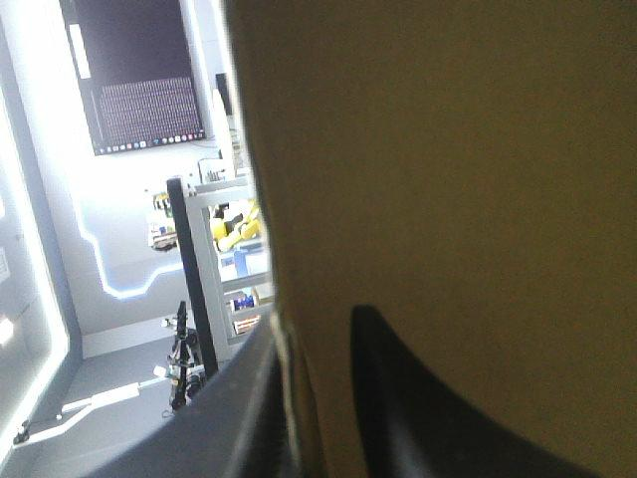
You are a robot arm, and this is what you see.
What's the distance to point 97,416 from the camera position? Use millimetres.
Looks like 4101mm.

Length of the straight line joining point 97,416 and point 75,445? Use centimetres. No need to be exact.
I'd say 28cm.

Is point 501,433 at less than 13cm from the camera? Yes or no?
yes

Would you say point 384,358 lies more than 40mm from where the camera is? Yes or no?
yes

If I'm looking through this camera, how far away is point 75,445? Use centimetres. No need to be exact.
Roughly 386cm from the viewpoint.

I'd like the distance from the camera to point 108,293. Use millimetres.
4685mm.

